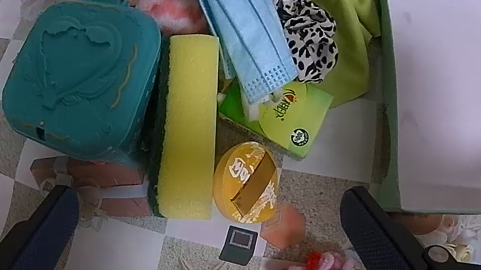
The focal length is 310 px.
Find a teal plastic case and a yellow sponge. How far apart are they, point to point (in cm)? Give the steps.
Teal plastic case: pixel (78, 77), depth: about 13.8 cm
Yellow sponge: pixel (189, 127), depth: about 14.5 cm
Difference across the image: about 5.8 cm
Depth difference = 14.5 - 13.8 = 0.7 cm
Straight-line distance = sqrt(difference across the image^2 + depth difference^2) = sqrt(5.8^2 + 0.7^2) = 5.8 cm
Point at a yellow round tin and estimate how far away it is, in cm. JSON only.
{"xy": [247, 182], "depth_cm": 17.1}
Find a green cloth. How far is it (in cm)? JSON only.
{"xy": [350, 6], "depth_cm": 20.3}
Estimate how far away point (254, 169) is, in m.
0.178
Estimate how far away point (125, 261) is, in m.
0.187
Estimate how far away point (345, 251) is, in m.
0.177
